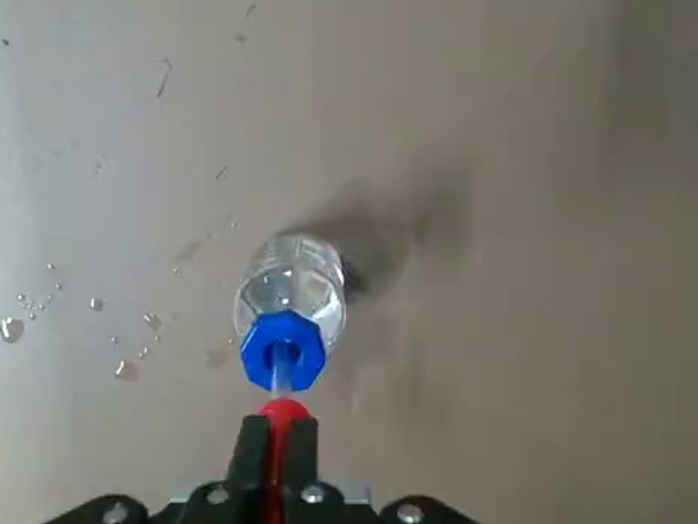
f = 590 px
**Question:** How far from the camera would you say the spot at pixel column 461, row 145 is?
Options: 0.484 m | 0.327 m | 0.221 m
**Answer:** 0.327 m

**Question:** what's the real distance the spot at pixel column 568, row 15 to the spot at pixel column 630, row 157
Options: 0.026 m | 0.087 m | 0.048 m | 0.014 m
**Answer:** 0.087 m

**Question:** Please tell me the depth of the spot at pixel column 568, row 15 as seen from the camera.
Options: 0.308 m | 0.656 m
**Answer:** 0.308 m

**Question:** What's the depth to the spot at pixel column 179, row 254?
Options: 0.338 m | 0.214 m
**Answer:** 0.338 m

